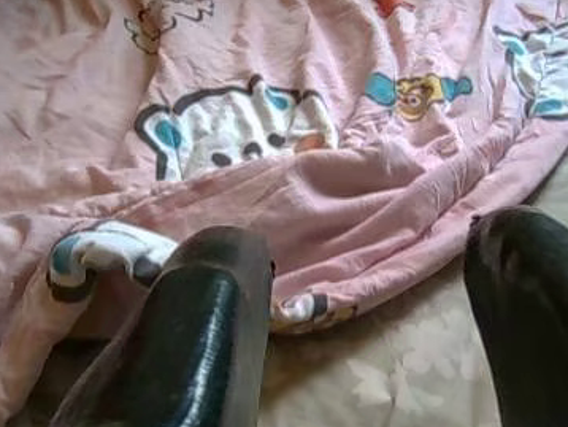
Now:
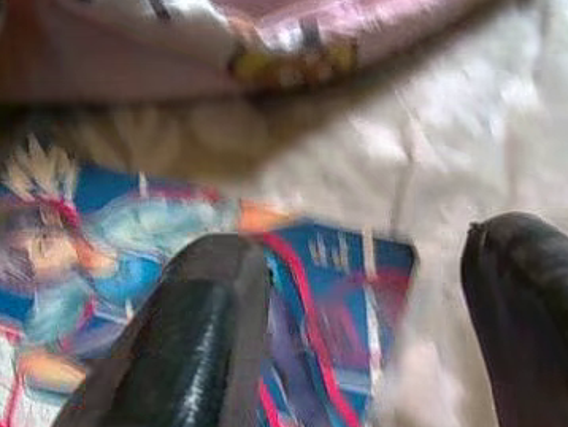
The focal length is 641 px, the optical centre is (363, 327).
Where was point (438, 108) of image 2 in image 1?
[419, 353]
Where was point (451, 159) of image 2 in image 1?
[426, 401]
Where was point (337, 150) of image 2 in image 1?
[336, 389]
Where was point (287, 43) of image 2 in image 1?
[301, 311]
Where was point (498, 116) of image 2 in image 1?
[469, 357]
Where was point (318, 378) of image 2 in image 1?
out of view
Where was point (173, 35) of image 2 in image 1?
hidden
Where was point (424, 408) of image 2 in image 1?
out of view
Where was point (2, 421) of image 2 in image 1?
out of view
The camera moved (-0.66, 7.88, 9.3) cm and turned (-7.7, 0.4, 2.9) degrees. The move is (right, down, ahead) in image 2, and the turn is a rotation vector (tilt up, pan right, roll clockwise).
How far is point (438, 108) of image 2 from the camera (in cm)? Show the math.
Same point in image 1: (419, 353)
Lens distortion: small
With the camera's turn undone = (419, 353) rotated by (7.7, -0.4, -2.9) degrees = (414, 264)
Parallax in y = 264 - 108 = 156 px
Pixels from centre = 264 - 327 = -63 px
Depth = (focal length × move down - pixels from centre × move ahead) / parallax = (641 × 7.88 - (-63) × 9.3) / 156 = (5051.08 - (-585.9)) / 156 = 5636.98 / 156 = 36.1 cm
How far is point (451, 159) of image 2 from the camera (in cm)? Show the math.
Same point in image 1: (426, 401)
Lens distortion: small
With the camera's turn undone = (426, 401) rotated by (7.7, -0.4, -2.9) degrees = (423, 311)
Parallax in y = 311 - 159 = 152 px
Pixels from centre = 311 - 327 = -16 px
Depth = (focal length × move down - pixels from centre × move ahead) / parallax = (641 × 7.88 - (-16) × 9.3) / 152 = (5051.08 - (-148.8)) / 152 = 5199.88 / 152 = 34.2 cm
